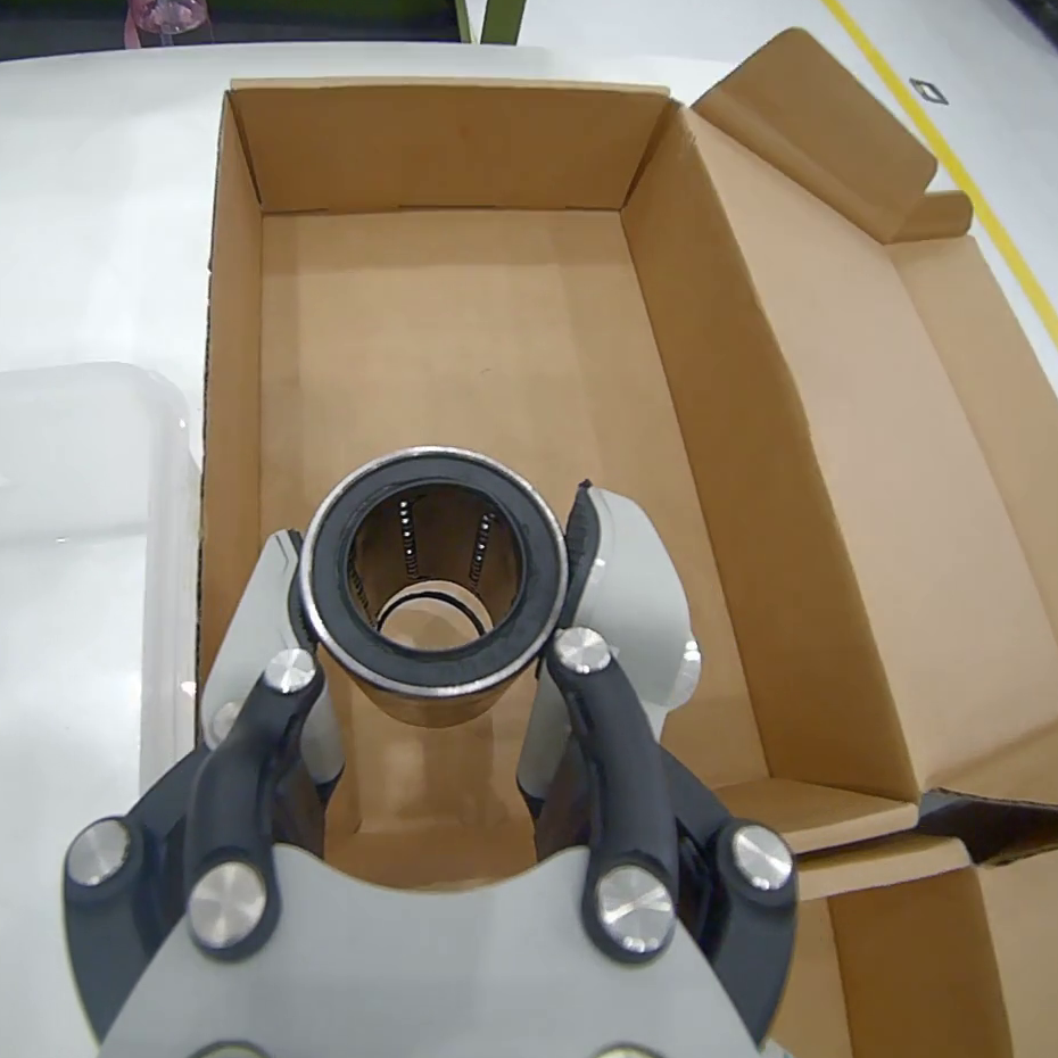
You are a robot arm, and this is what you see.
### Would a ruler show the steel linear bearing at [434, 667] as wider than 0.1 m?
No.

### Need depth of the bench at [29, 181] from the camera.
About 0.293 m.

